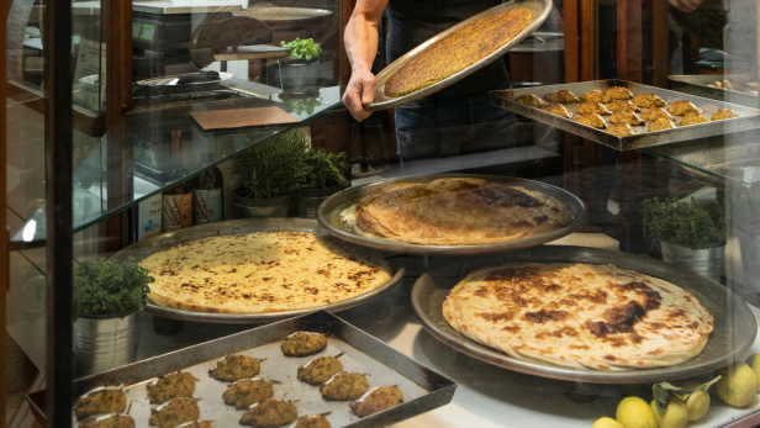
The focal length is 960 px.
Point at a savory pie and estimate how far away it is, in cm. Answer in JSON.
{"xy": [579, 315], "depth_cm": 150.0}
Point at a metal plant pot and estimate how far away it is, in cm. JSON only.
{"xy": [105, 342], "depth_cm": 123.2}
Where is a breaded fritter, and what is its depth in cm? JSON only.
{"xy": [378, 401], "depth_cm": 124.1}
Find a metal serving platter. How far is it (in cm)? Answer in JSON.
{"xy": [706, 290], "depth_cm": 156.4}
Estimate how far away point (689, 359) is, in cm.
138.8
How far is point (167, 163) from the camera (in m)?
1.30
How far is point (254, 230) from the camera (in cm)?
154.0
